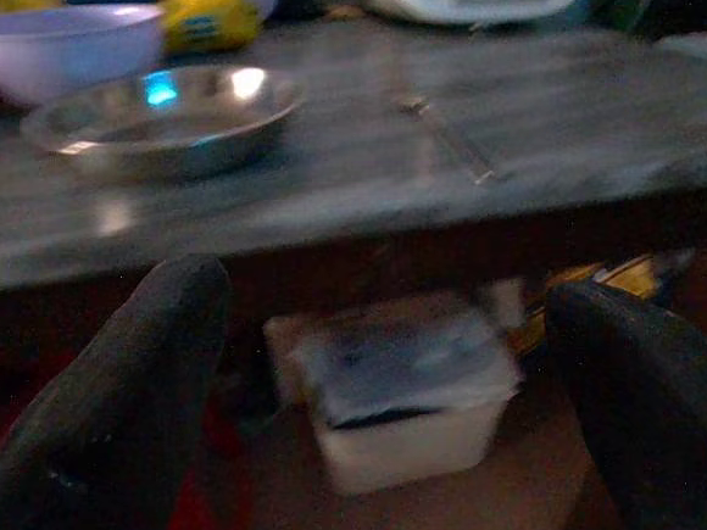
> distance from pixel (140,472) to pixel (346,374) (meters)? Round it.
0.72 m
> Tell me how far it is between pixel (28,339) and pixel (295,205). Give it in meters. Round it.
0.16 m
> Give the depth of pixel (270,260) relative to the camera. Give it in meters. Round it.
0.27 m
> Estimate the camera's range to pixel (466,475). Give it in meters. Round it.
0.91 m
